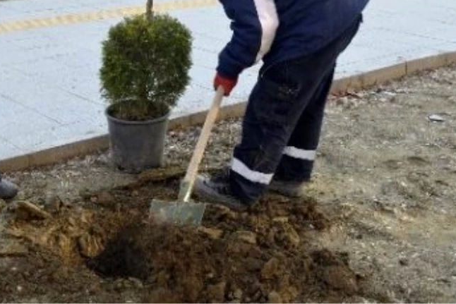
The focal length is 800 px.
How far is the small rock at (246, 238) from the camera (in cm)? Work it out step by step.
Endpoints: (233, 235), (256, 238)
Actual span ~ 11.1 cm
Apparent span = sqrt((256 - 233)**2 + (238 - 235)**2) = 23 px
Depth = focal length * actual span / apparent span = 800 * 11.1 / 23 = 386.1 cm
